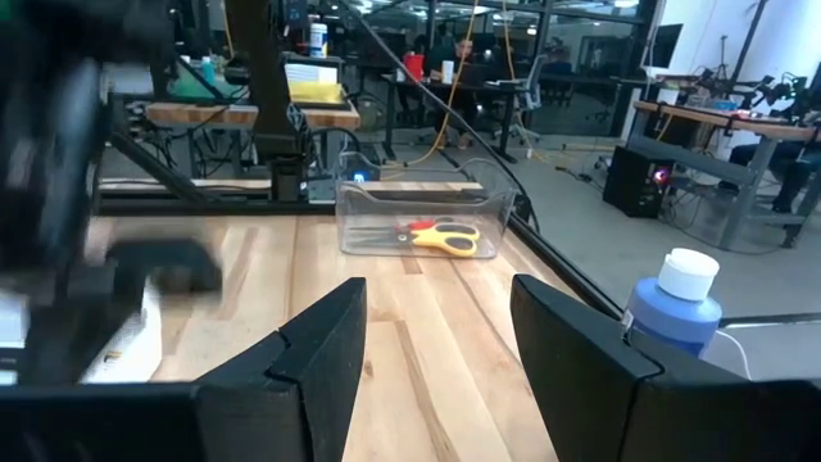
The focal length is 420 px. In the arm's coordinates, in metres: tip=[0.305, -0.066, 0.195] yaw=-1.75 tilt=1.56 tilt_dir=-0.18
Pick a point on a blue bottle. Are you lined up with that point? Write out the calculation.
Blue bottle: pixel (674, 313)
Going straight down, the gripper lands: below the image
Offset right in the image ≈ 0.153 m
Offset up in the image ≈ 0.119 m
Image right, in the arm's axes = (cos(yaw), sin(yaw)) = (cos(-1.75), sin(-1.75)) = (-0.178, -0.984)
Image up, in the arm's axes = (-sin(yaw), cos(yaw)) = (0.984, -0.178)
Move = offset right * image right + offset up * image up = 0.153 * (-0.178, -0.984) + 0.119 * (0.984, -0.178) = (0.090, -0.172) m
New position = tip + move = (0.305, -0.066) + (0.090, -0.172) = (0.395, -0.238) m
Distance to move = sqrt(0.090^2 + (-0.172)^2) = 0.194 m
Lined up (within 0.02 m)? 0.194 >= 0.02, so no
